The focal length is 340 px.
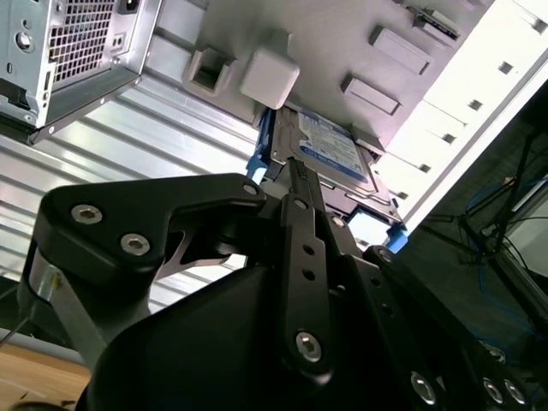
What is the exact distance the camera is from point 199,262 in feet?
0.356

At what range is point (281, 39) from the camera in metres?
0.305

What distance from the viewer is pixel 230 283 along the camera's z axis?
81 mm

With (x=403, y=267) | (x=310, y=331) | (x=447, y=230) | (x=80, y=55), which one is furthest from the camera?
(x=447, y=230)

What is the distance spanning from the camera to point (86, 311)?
6.8 cm

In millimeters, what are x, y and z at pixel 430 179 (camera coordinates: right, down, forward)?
(179, -28, 385)

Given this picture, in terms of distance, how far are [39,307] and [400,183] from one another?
1.219ft

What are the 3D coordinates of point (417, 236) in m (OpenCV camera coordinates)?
(0.603, 0.139, 1.409)

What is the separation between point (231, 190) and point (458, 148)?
0.335 metres

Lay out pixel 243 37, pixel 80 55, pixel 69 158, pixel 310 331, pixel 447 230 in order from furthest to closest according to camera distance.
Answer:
pixel 447 230
pixel 69 158
pixel 243 37
pixel 80 55
pixel 310 331

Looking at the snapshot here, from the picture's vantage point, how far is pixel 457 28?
275 millimetres

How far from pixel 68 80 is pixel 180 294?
0.341 metres

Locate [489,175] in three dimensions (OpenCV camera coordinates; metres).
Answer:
(0.814, -0.107, 1.264)

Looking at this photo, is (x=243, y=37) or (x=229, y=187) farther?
(x=243, y=37)

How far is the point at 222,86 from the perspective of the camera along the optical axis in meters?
0.303

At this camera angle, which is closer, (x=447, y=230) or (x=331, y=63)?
(x=331, y=63)

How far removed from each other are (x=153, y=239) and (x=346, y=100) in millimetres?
296

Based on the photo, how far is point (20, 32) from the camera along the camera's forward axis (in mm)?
163

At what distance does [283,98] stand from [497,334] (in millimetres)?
2040

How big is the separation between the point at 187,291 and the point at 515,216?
1225 mm

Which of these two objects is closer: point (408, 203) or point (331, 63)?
point (331, 63)

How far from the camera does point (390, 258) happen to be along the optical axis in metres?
0.120

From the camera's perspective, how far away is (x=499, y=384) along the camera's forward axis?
0.079m
